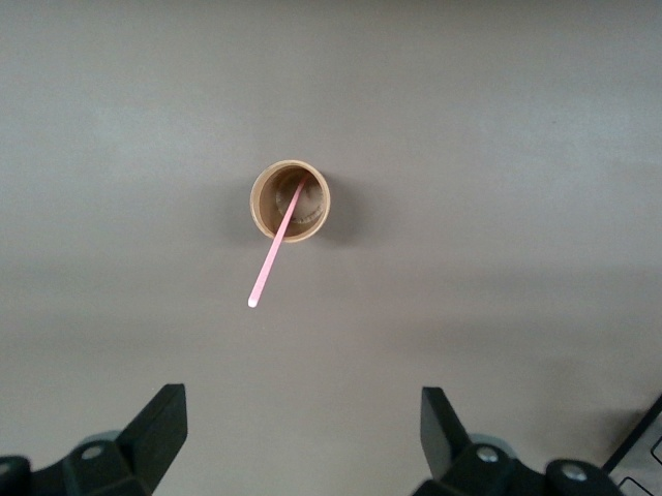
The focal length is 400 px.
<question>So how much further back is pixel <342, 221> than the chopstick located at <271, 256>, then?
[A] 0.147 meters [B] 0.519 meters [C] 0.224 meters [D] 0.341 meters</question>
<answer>A</answer>
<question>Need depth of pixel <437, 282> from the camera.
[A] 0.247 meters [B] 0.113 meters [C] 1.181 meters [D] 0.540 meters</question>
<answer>D</answer>
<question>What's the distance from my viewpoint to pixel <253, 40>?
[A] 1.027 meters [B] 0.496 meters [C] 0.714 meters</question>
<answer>B</answer>
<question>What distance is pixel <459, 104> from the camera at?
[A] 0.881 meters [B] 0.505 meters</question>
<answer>B</answer>
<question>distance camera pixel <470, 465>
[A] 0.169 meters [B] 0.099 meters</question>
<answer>B</answer>
